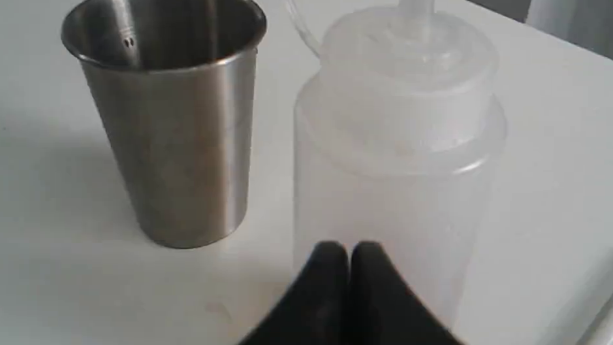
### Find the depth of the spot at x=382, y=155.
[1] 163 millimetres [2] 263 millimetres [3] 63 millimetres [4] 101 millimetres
[1]

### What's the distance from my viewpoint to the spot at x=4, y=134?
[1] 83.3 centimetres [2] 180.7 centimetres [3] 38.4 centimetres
[3]

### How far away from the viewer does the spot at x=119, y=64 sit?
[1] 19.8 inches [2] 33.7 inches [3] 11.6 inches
[3]

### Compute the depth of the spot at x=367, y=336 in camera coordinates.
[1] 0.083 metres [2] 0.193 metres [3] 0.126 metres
[1]

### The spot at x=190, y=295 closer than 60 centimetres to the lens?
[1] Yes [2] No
[1]

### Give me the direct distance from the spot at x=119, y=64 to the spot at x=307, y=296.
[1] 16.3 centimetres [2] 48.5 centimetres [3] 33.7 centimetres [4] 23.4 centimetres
[4]

